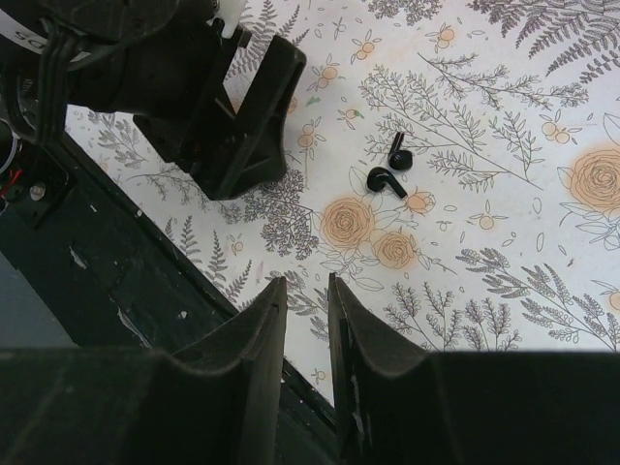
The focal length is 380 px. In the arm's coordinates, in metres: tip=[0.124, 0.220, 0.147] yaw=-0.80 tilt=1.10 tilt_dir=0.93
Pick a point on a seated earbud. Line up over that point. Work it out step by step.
Seated earbud: pixel (380, 176)
Going straight down, the gripper lands at: (366, 300)
Error right in the image ≈ 0.015 m
Error up in the image ≈ 0.087 m
Image right, in the arm's axes = (cos(yaw), sin(yaw)) = (cos(-0.80), sin(-0.80)) = (0.697, -0.717)
Image up, in the arm's axes = (-sin(yaw), cos(yaw)) = (0.717, 0.697)
Move = error right * image right + error up * image up = 0.015 * (0.697, -0.717) + 0.087 * (0.717, 0.697) = (0.073, 0.050) m
Target = tip + move = (0.124, 0.220) + (0.073, 0.050) = (0.197, 0.270) m
Length of the move = sqrt(0.073^2 + 0.050^2) = 0.088 m
Already lined up (within 0.02 m)? 0.088 >= 0.02, so no
